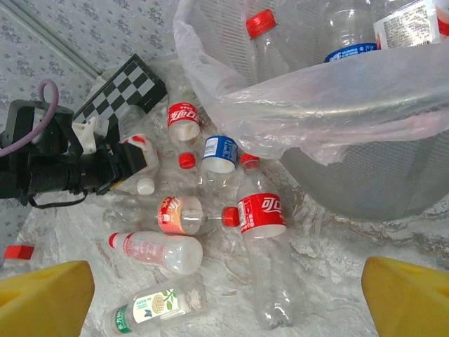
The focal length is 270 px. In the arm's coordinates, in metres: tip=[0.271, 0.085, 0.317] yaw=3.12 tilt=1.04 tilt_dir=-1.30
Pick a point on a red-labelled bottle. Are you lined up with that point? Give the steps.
Red-labelled bottle: pixel (260, 217)
Where the gripper would land if it went straight down: (339, 311)
Error right in the picture: about -0.068 m
Error up in the picture: about 0.109 m
Picture right, in the arm's axes = (cos(yaw), sin(yaw)) = (cos(3.12), sin(3.12)) = (-1.000, 0.022)
Picture up, in the arm's axes = (-sin(yaw), cos(yaw)) = (-0.022, -1.000)
Move = error right * picture right + error up * picture up = -0.068 * (-1.000, 0.022) + 0.109 * (-0.022, -1.000) = (0.066, -0.110) m
New position = tip + move = (0.271, 0.085) + (0.066, -0.110) = (0.337, -0.025) m
Length of the move = sqrt(0.066^2 + (-0.110)^2) = 0.128 m
Lined up (within 0.02 m)? 0.128 >= 0.02, so no
